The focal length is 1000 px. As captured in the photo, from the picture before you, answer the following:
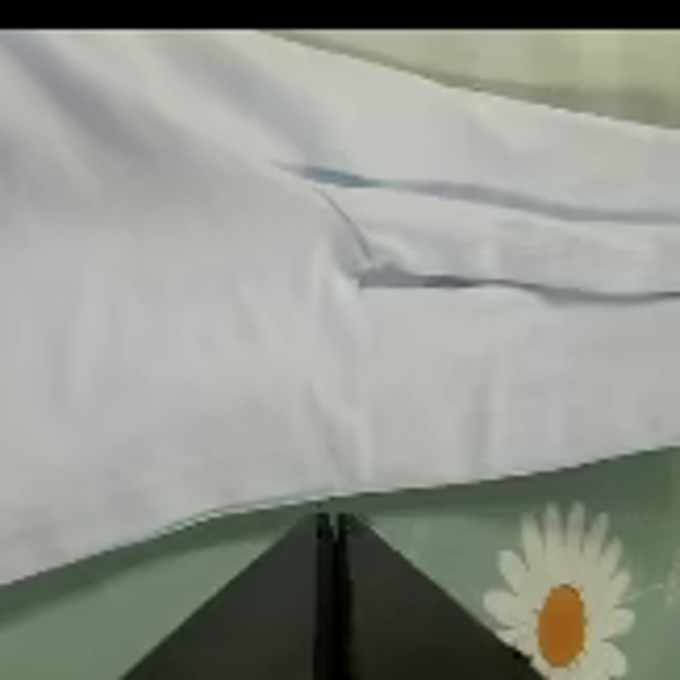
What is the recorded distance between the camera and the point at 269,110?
36.3 cm

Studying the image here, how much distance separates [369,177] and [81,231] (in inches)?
4.99

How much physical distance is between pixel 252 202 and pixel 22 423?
0.114 meters

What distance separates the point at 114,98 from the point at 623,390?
29.9cm

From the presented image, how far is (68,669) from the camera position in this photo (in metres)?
0.297

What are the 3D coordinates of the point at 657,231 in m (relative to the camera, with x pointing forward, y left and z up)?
(0.522, -0.164, 0.056)

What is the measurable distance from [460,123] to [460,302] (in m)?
0.076

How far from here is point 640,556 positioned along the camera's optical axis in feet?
1.671

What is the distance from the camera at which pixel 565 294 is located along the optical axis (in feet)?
1.562

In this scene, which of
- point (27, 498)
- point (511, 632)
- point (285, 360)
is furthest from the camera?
point (511, 632)

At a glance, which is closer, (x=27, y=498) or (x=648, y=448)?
(x=27, y=498)

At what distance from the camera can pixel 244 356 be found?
0.349 m

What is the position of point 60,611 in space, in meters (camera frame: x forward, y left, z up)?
(0.297, 0.084, -0.081)

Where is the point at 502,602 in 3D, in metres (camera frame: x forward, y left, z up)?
(0.434, -0.071, -0.115)

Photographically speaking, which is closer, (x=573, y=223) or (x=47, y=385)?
(x=47, y=385)

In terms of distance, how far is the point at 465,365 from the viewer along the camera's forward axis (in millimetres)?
426

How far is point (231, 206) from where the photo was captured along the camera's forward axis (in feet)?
1.146

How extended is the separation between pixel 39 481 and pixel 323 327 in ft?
0.405

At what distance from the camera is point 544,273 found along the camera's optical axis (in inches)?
18.20

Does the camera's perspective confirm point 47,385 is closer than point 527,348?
Yes

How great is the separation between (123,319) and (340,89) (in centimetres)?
13.1

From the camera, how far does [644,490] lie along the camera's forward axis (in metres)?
0.515

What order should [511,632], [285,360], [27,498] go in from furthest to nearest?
[511,632], [285,360], [27,498]
